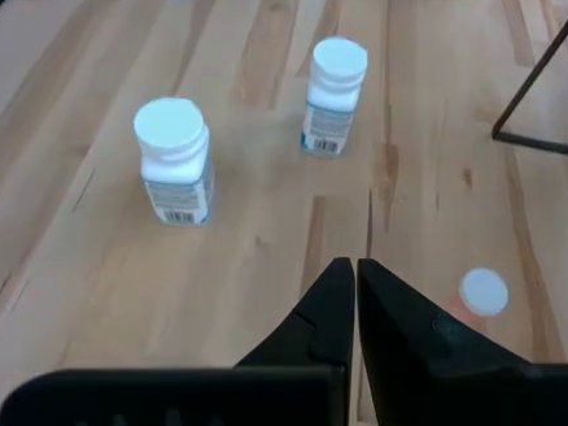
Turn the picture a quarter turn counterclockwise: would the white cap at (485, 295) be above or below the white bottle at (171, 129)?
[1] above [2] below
1

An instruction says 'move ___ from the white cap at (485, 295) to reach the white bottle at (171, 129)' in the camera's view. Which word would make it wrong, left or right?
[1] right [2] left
1

